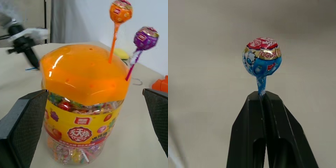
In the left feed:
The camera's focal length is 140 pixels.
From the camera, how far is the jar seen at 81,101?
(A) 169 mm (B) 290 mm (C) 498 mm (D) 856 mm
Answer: (A)
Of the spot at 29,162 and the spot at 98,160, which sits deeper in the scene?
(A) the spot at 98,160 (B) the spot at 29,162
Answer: (A)
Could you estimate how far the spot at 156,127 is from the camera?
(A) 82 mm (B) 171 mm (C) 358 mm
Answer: (A)
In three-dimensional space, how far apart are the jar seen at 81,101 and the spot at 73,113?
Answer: 21 mm
